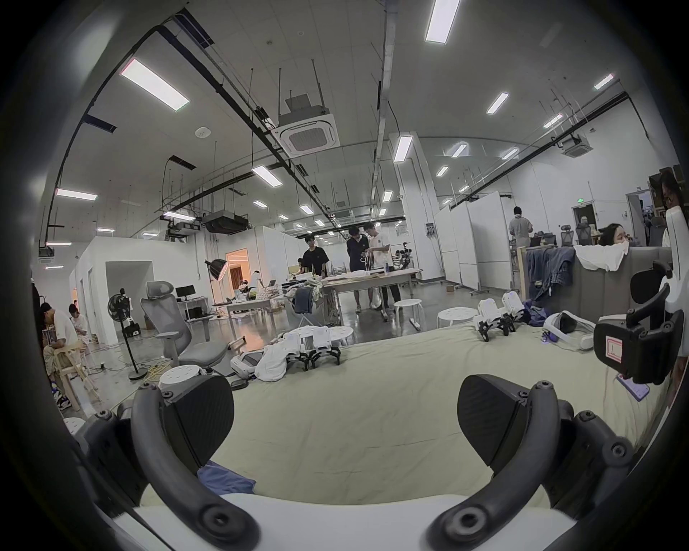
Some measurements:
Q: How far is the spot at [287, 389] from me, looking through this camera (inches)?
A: about 29.2 inches
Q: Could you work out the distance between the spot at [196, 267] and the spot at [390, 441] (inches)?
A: about 333.5 inches
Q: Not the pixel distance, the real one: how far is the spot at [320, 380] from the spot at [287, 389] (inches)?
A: about 5.8 inches
